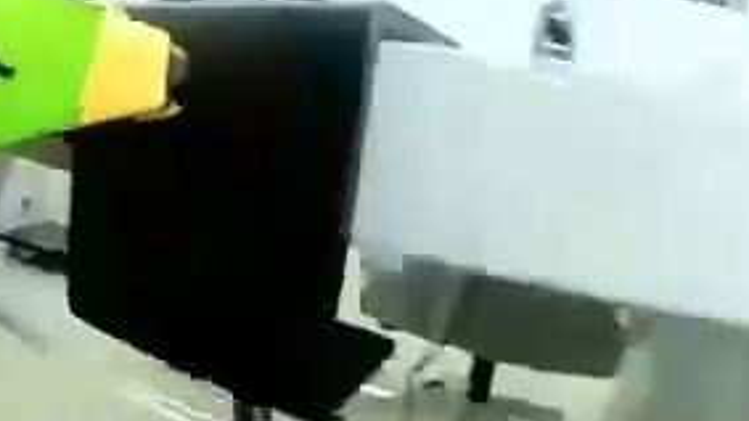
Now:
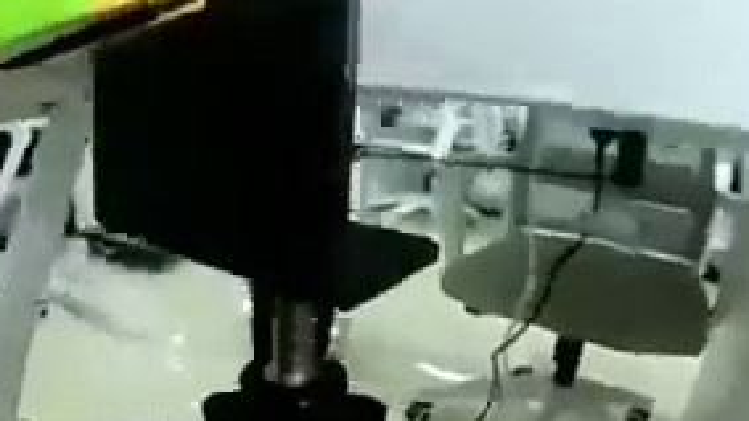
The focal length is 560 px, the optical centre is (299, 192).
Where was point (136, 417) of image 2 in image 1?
out of view
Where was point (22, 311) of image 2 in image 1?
out of view
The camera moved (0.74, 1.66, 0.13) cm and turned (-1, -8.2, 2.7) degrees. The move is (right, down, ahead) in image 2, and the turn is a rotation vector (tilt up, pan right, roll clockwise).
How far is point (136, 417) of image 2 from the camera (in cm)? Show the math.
In image 1: out of view, so can't triangulate
Depth by eye ≈ 112.5 cm
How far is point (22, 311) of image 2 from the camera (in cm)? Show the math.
In image 1: out of view, so can't triangulate
Depth by eye ≈ 60.7 cm
